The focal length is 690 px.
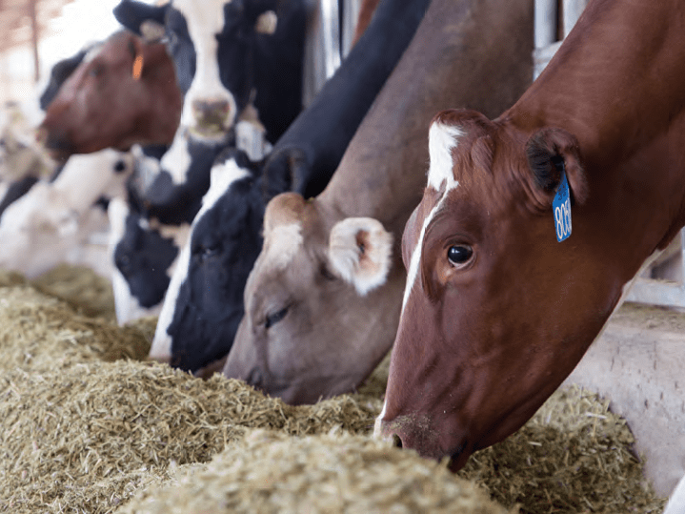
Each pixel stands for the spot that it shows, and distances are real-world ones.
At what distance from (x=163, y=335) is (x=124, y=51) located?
12.3ft

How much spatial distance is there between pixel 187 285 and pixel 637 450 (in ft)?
7.24

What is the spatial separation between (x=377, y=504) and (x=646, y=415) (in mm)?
1695

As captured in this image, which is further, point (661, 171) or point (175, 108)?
point (175, 108)

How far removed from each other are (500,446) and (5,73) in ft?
70.0

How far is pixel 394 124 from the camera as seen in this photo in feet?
8.83

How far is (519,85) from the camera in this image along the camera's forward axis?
2858mm

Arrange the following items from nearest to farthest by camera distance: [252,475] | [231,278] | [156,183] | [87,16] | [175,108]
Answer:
[252,475]
[231,278]
[156,183]
[175,108]
[87,16]

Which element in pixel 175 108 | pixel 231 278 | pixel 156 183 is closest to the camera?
pixel 231 278

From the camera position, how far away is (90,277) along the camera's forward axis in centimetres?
715

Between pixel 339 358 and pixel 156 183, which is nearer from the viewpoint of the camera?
pixel 339 358

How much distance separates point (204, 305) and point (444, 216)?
2122mm

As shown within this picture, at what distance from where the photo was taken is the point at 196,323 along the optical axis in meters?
3.52

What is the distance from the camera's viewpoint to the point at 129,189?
18.7 feet

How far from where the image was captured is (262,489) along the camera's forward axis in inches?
35.1

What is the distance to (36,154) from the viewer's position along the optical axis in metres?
8.07

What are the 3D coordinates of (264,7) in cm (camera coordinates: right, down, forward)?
(-54, -172, 478)

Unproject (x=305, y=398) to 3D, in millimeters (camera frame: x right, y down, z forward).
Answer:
(-147, 557, 2743)

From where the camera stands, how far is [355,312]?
108 inches

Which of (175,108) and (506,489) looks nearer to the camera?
(506,489)

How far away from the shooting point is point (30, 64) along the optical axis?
19508 mm

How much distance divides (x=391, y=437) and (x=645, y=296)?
138cm

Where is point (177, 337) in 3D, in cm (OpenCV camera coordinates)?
(-83, 40, 347)
